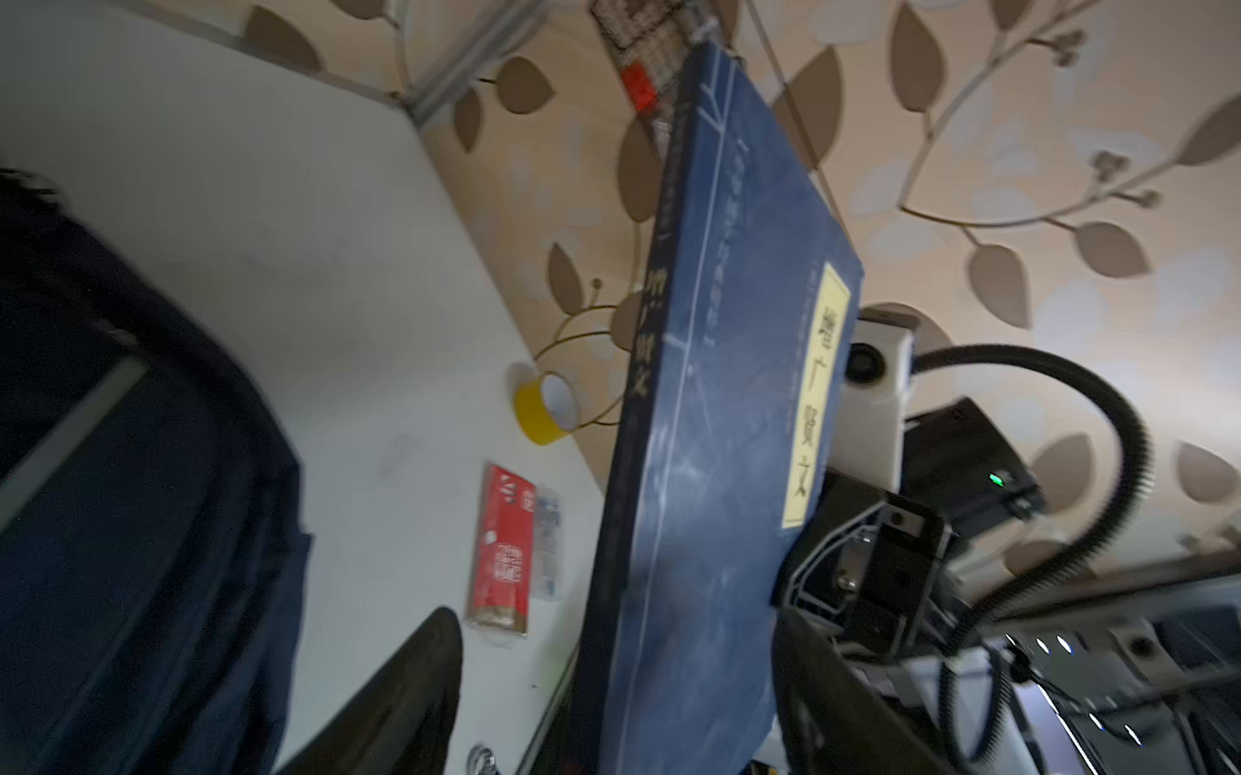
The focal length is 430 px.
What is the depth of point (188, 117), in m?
0.366
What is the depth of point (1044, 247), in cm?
49.6
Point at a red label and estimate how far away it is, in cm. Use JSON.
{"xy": [506, 537], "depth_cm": 48.3}
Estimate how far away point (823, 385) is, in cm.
18.6
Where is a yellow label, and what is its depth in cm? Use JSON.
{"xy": [834, 292], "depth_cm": 16.9}
